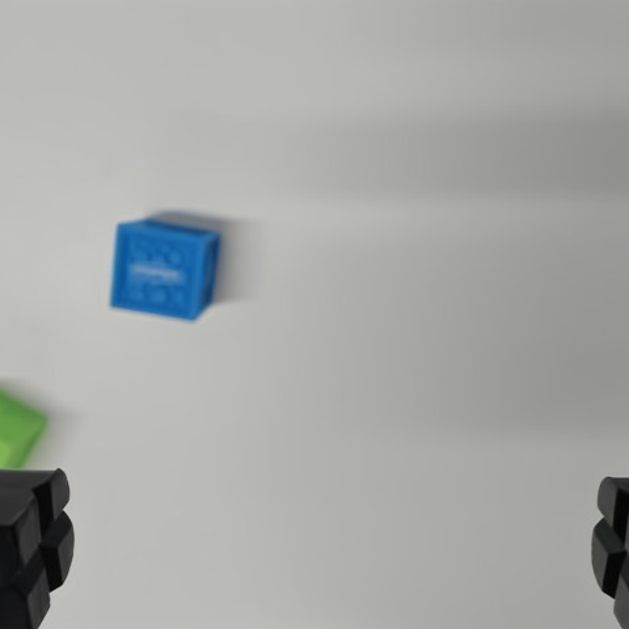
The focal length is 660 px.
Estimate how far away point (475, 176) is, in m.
0.449
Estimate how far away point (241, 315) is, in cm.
46.9
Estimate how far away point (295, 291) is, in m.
0.465
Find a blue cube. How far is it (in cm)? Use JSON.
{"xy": [167, 262], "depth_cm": 41.3}
